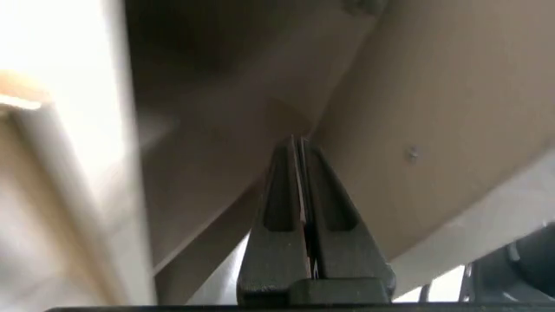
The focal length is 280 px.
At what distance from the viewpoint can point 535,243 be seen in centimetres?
35.3

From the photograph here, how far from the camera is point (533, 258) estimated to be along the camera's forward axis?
357 mm
